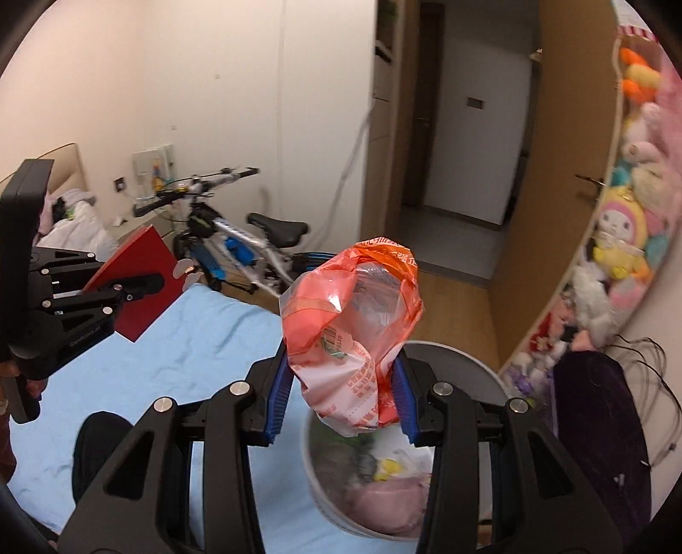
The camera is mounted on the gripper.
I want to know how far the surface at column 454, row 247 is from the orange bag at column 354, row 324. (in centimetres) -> About 225.3 centimeters.
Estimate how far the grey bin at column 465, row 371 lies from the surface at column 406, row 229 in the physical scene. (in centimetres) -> About 215.9 centimeters.
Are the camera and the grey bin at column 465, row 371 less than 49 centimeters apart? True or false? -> True.
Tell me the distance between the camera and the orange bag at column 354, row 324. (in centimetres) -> About 9.7 centimeters.
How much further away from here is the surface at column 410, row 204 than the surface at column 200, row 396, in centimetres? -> About 227.7 centimeters.
